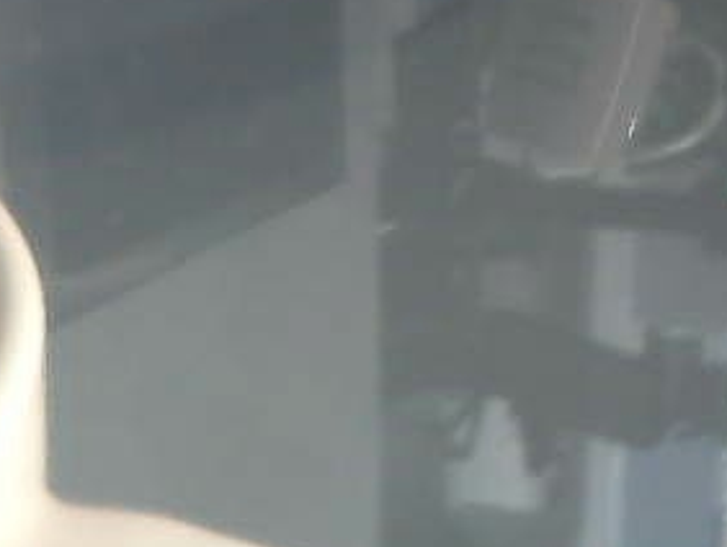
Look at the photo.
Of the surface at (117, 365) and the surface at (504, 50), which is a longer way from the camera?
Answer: The surface at (117, 365)
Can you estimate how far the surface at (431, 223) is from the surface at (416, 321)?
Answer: 1.3 inches
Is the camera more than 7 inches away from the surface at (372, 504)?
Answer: Yep
